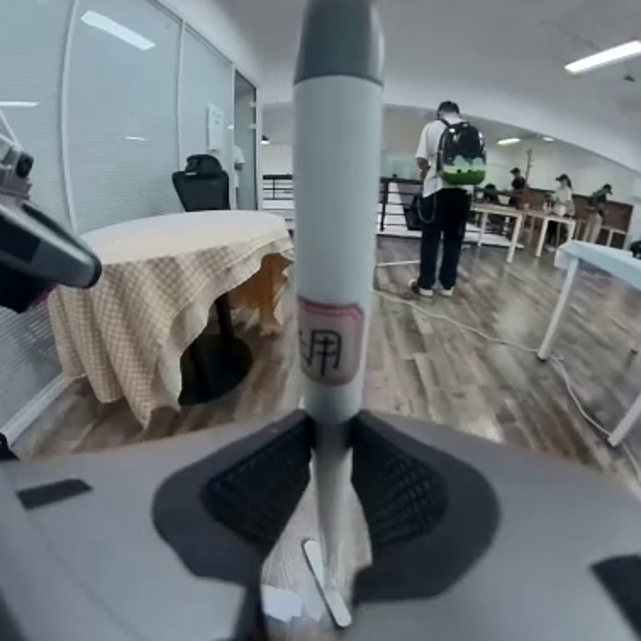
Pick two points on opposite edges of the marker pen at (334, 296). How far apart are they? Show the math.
True span ≈ 2.5 cm
Edge pixels: (295, 295), (370, 297)
Span in the image = √((370 - 295)² + (297 - 295)²) = 75 px
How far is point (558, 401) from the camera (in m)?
1.027
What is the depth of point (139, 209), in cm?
154.3
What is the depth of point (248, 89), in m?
3.096
